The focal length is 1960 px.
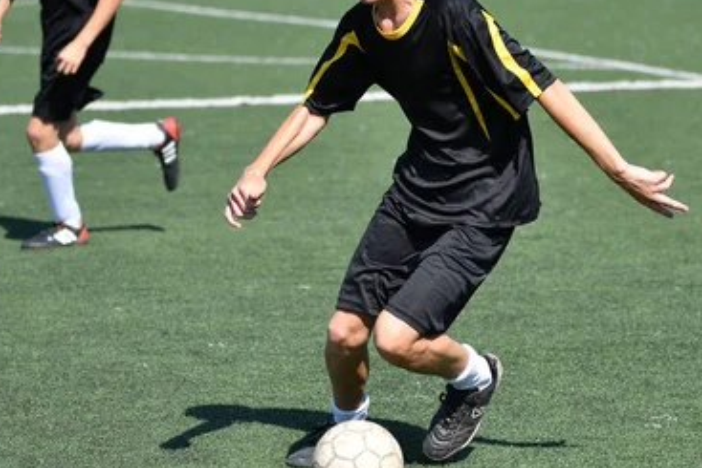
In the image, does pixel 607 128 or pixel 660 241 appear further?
pixel 607 128

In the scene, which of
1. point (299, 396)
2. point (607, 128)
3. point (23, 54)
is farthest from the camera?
point (23, 54)

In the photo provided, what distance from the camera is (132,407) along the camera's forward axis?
6864 millimetres

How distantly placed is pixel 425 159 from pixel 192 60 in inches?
498

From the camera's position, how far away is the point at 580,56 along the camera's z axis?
18.2 m

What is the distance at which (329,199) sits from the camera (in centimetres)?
1130

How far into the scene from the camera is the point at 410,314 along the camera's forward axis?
5871 mm

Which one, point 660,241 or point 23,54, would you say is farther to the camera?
point 23,54

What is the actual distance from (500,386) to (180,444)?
1.28 m

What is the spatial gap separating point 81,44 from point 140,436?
367cm

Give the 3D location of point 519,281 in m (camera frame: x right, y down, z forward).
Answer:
(0.77, 0.22, 8.95)

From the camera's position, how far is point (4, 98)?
15965mm

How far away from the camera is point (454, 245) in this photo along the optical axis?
236 inches

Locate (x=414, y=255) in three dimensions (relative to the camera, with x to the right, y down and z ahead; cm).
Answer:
(20, 7, 610)

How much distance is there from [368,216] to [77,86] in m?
1.76

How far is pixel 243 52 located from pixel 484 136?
522 inches

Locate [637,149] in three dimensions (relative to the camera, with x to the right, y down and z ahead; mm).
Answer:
(1891, -554, 12868)

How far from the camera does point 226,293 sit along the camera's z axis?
28.9 ft

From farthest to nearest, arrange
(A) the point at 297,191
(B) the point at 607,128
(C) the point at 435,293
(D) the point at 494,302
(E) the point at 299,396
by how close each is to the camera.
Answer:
1. (B) the point at 607,128
2. (A) the point at 297,191
3. (D) the point at 494,302
4. (E) the point at 299,396
5. (C) the point at 435,293

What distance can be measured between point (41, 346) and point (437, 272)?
2431 millimetres

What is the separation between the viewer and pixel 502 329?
801cm

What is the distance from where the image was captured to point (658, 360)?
24.3 ft

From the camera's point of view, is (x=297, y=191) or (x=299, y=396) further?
(x=297, y=191)
